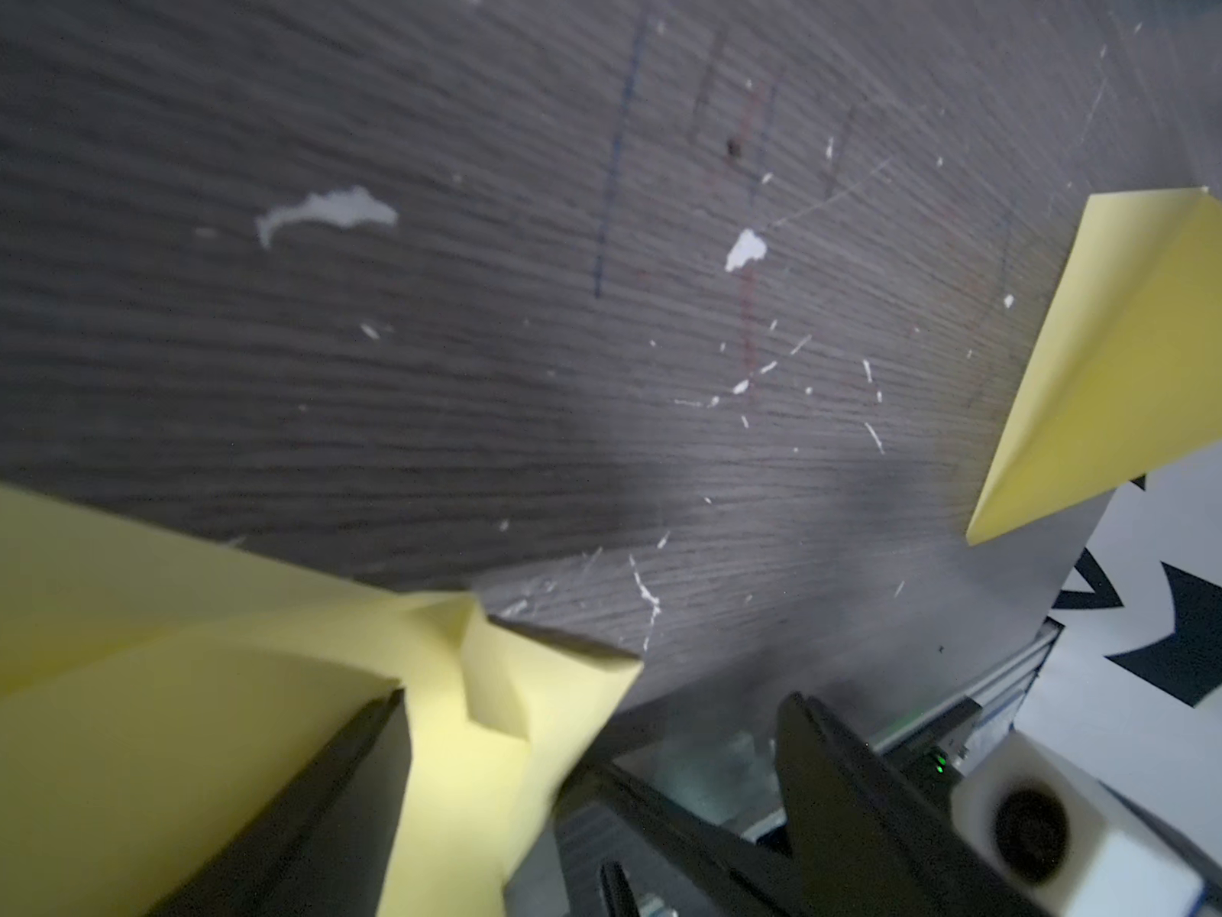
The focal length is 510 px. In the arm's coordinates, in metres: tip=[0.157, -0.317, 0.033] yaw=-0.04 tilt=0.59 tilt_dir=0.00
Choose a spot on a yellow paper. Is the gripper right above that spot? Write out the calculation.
Yellow paper: at (1112, 358)
Going straight down, the gripper lands at: (534, 672)
Offset right in the image: about 0.298 m
Offset up in the image: about 0.018 m
Image right, in the arm's axes = (cos(yaw), sin(yaw)) = (cos(-0.04), sin(-0.04)) = (0.999, -0.040)
Image up, in the arm's axes = (-sin(yaw), cos(yaw)) = (0.040, 0.999)
Move = offset right * image right + offset up * image up = 0.298 * (0.999, -0.040) + 0.018 * (0.040, 0.999) = (0.298, 0.006) m
Target = tip + move = (0.157, -0.317) + (0.298, 0.006) = (0.455, -0.311) m
Distance to move = sqrt(0.298^2 + 0.006^2) = 0.298 m
Lined up (within 0.02 m)? 0.298 >= 0.02, so no
